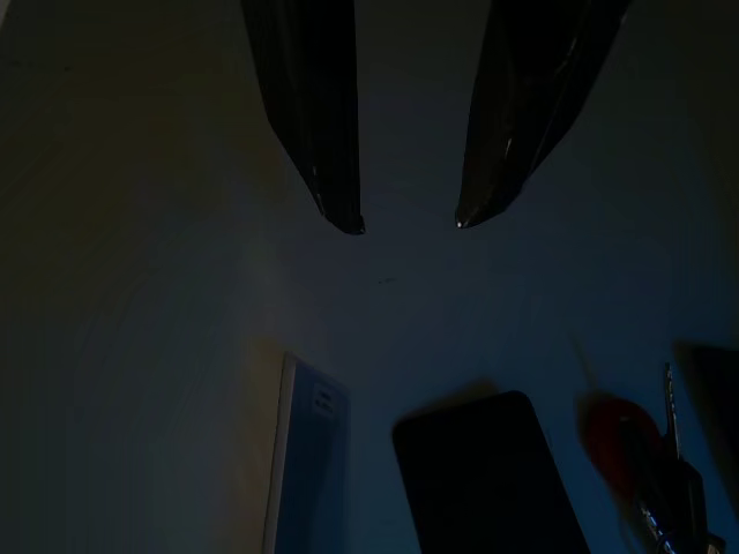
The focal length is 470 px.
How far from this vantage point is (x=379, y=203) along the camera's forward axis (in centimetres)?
8.2
